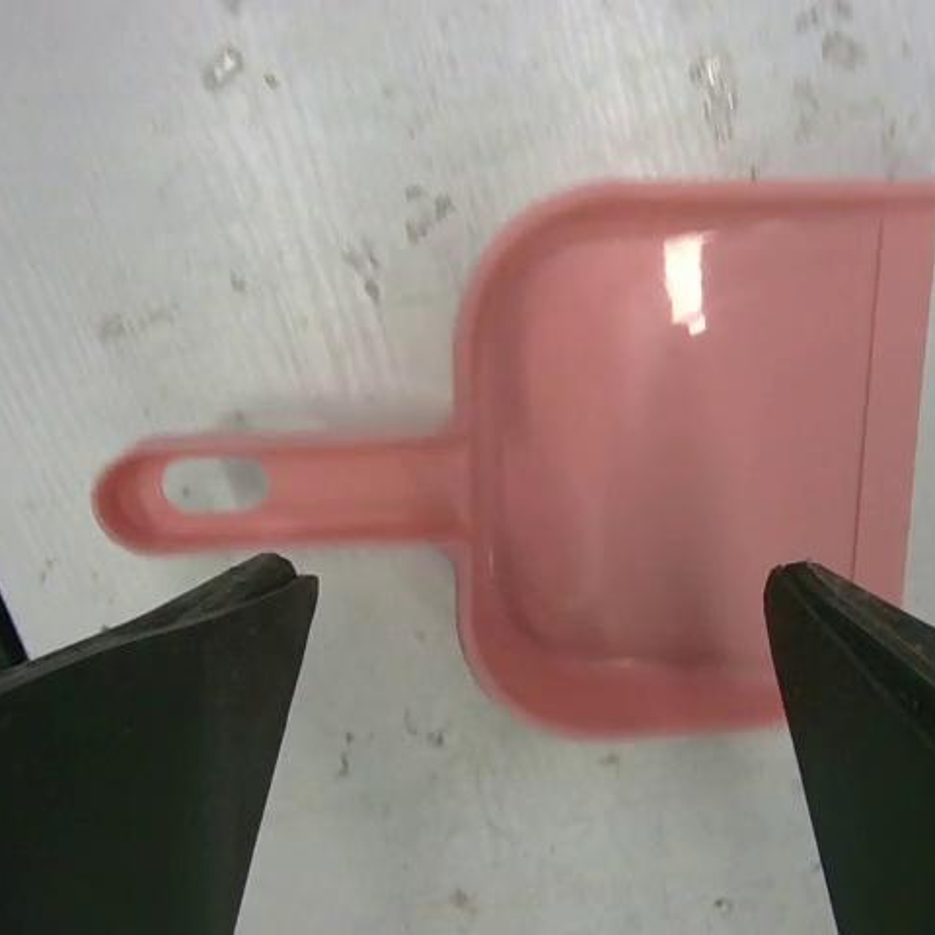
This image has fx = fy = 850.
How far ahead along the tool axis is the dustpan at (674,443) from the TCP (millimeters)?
70 mm
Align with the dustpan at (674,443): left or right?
right
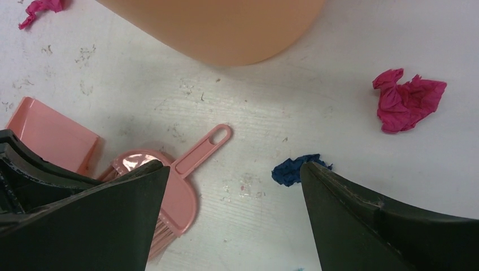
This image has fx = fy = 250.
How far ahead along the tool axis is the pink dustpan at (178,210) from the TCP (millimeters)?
41 mm
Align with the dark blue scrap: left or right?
right
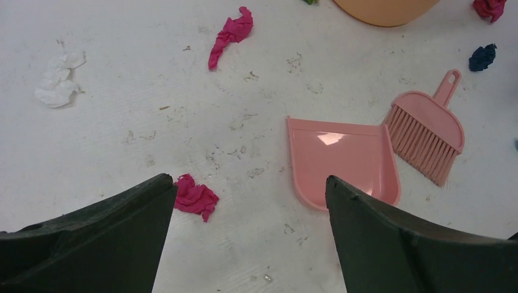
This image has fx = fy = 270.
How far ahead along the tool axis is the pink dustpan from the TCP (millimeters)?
146 mm
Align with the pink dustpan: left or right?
right
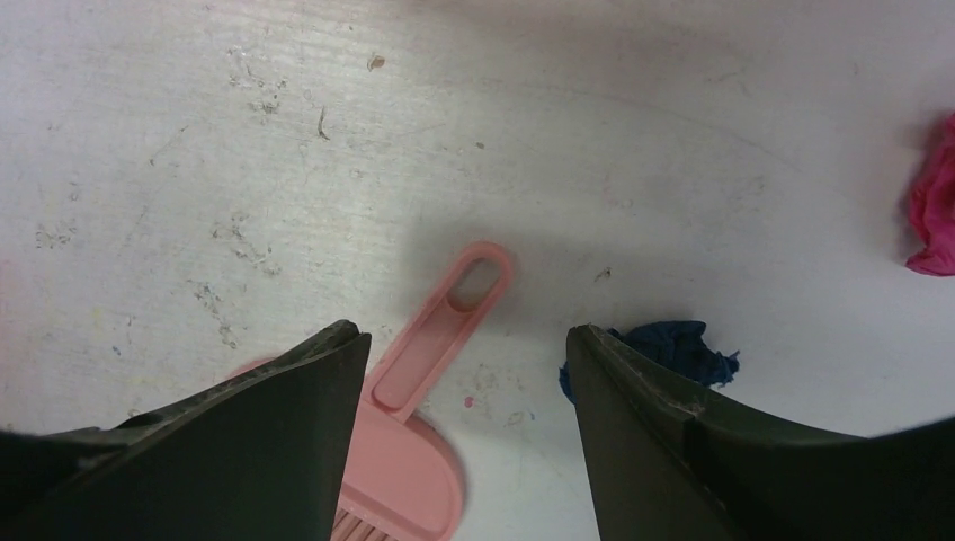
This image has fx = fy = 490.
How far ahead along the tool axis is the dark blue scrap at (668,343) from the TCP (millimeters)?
9 mm
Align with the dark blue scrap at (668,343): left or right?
right
